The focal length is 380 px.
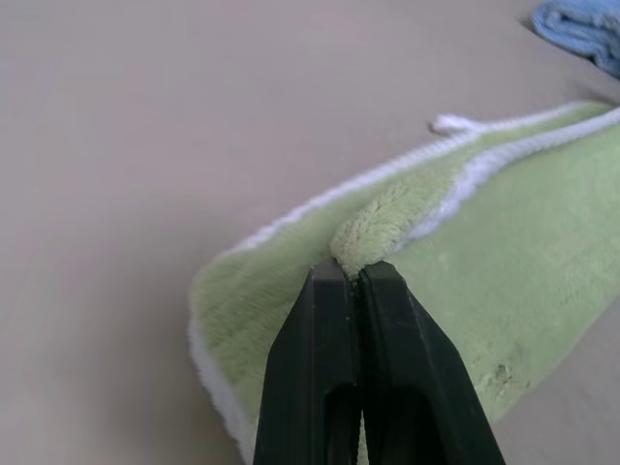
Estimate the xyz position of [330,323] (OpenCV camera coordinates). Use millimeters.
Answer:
(4, 16, 68)

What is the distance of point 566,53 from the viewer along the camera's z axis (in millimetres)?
458

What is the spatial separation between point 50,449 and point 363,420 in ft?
0.345

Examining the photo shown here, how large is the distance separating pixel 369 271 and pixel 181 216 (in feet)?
0.393

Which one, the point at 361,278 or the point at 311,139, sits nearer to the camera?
the point at 361,278

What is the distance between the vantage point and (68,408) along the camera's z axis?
0.402ft

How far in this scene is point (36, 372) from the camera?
12.7 centimetres

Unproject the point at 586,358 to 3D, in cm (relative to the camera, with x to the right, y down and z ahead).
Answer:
(12.9, 5.8, 17.6)

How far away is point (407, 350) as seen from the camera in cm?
6.3

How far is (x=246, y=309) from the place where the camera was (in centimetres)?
11.4

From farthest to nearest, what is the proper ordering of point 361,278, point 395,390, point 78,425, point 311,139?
point 311,139 > point 78,425 > point 361,278 > point 395,390

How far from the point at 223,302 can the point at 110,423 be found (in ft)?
0.180

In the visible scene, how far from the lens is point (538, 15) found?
469mm

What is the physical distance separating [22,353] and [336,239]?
11.9 cm

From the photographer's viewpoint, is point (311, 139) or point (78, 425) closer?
point (78, 425)

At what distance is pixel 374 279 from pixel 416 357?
20 millimetres

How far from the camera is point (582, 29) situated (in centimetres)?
45.3

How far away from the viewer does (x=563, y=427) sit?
0.158 m

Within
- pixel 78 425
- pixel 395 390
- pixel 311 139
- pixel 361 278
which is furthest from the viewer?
pixel 311 139

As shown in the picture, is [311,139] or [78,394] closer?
[78,394]

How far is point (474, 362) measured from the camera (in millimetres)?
138

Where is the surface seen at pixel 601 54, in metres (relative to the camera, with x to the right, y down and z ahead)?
(0.347, -0.215, 0.448)

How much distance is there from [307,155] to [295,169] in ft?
0.049
